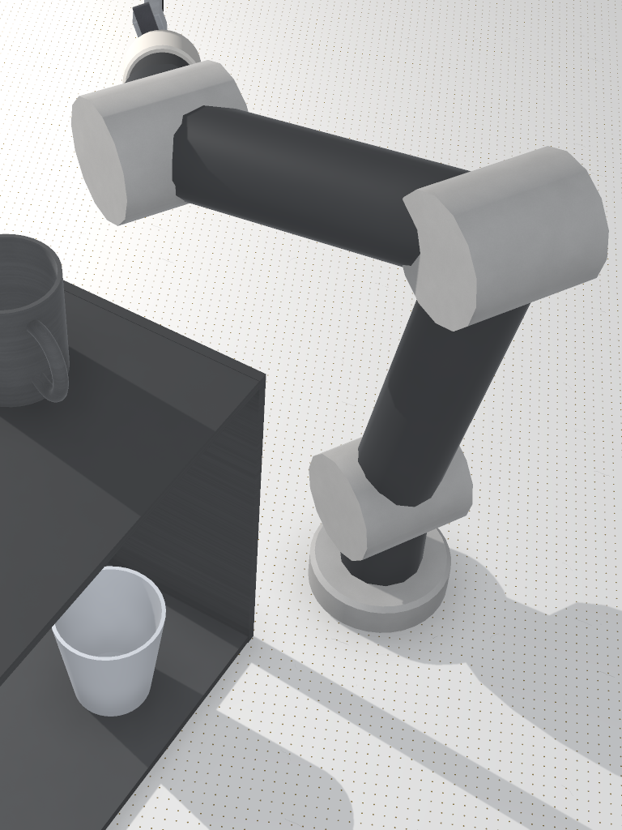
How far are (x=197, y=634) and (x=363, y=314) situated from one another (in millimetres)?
420

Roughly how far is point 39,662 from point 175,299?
0.445 metres

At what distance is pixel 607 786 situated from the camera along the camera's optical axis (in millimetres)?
1245

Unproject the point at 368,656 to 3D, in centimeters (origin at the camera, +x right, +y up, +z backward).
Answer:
(4.7, -19.7, -131.5)

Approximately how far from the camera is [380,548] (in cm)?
125.3

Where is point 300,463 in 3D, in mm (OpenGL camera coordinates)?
(-10, -43, -1453)

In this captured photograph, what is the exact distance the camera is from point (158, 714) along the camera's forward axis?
125.7 centimetres

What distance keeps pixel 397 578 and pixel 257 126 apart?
0.428m

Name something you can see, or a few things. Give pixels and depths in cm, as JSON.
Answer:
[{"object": "cup", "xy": [108, 631], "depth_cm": 127.5}]

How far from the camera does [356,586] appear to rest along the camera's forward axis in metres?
1.319

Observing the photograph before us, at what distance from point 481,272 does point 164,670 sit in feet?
1.614

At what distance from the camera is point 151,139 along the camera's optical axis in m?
1.064

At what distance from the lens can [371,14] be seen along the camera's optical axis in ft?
6.401

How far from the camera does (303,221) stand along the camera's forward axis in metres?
1.039

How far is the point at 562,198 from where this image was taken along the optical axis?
97.3 cm

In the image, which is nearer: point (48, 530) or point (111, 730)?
point (48, 530)

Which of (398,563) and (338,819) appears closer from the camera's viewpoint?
(338,819)

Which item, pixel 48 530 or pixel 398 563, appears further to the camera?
pixel 398 563
